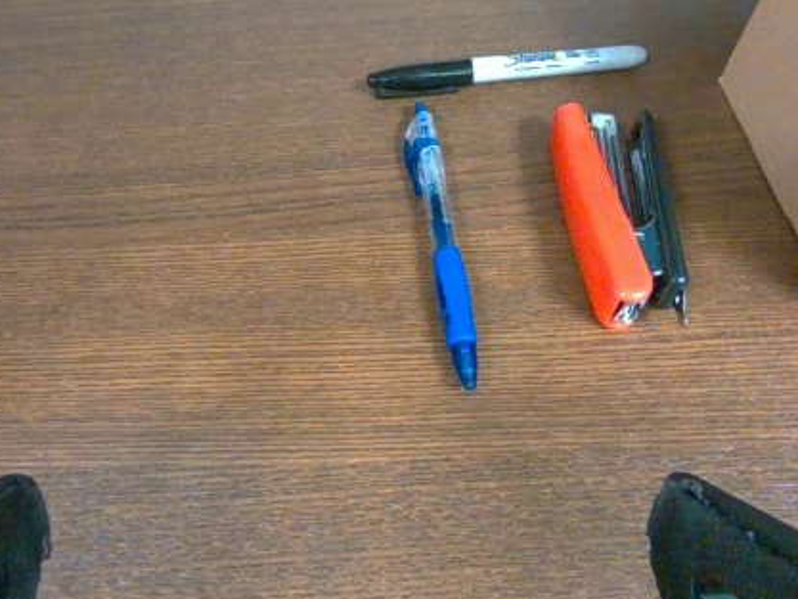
How far am I from the blue pen near (423, 152), measured at the fingertips in mm? Roughly is fine. Digits only.
201
